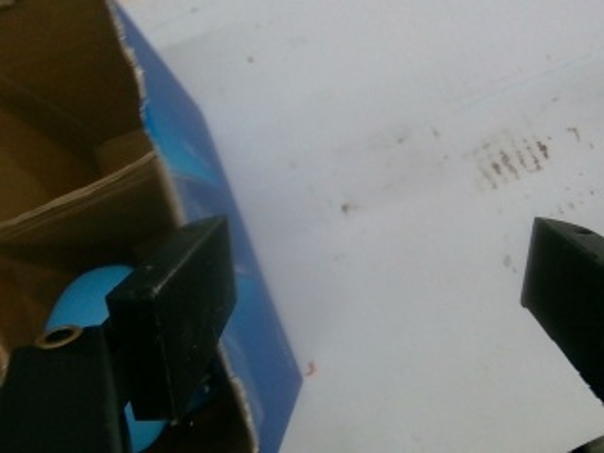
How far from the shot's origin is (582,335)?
0.259 ft

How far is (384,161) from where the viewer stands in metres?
0.346

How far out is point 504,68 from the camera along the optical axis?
0.346 metres

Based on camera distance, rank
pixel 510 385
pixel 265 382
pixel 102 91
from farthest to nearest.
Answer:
pixel 510 385, pixel 102 91, pixel 265 382

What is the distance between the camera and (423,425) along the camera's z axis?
32.3cm

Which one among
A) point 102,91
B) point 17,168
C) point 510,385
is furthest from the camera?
point 510,385

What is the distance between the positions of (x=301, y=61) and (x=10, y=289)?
26.9cm

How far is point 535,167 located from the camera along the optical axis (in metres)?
0.336

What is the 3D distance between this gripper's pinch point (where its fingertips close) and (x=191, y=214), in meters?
0.115

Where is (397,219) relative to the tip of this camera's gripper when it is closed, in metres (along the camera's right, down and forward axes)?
(0.061, -0.013, 0.229)

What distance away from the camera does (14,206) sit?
9.42 inches

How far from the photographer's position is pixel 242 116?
0.359m

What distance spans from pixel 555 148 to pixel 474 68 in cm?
9.9

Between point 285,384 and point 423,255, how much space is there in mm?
152

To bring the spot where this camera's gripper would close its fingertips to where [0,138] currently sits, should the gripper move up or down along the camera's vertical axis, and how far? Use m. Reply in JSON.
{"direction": "up", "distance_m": 0.058}

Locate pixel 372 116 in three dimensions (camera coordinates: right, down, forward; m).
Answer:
(0.062, -0.096, 0.351)

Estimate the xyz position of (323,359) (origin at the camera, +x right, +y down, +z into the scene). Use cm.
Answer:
(1.8, 10.9, 33.4)

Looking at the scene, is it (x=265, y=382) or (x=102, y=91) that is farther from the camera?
(x=102, y=91)

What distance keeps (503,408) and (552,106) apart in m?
0.262

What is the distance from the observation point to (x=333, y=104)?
1.163 ft

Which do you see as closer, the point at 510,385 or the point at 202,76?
the point at 510,385

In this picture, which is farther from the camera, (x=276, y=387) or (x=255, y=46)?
(x=255, y=46)

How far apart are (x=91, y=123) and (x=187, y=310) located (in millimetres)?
300

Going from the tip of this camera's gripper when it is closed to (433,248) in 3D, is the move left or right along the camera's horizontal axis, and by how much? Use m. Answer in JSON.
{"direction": "right", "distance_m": 0.090}

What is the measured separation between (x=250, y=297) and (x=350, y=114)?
181mm

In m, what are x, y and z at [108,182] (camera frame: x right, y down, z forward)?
(-0.086, -0.020, 0.191)

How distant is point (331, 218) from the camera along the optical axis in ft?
1.132
